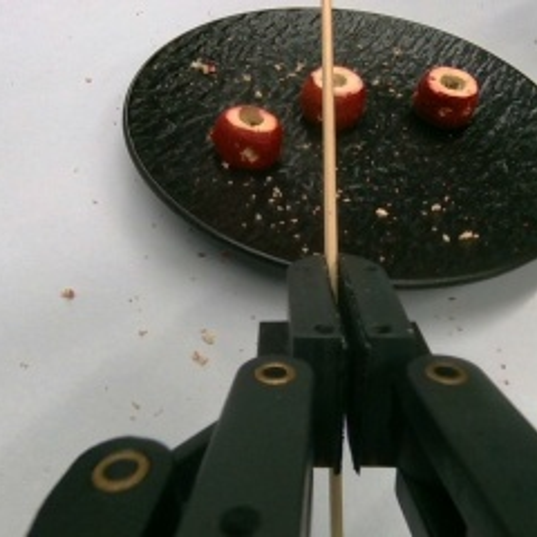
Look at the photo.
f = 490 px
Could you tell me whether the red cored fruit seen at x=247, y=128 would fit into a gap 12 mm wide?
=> no
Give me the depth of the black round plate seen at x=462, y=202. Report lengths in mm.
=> 206
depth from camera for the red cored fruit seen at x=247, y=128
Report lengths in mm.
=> 196
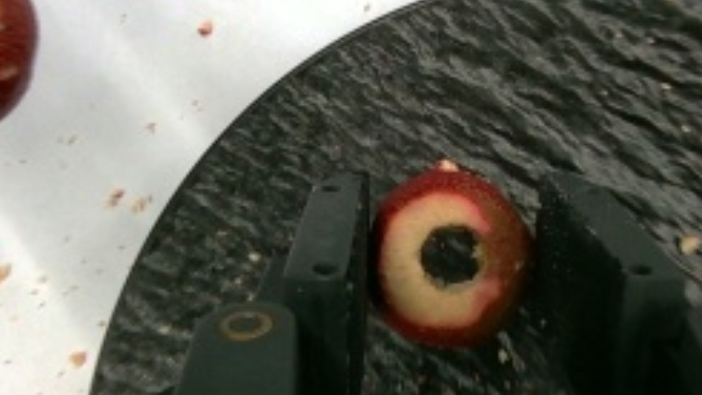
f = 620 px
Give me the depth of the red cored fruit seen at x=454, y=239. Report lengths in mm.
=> 96
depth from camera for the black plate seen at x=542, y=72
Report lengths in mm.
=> 135
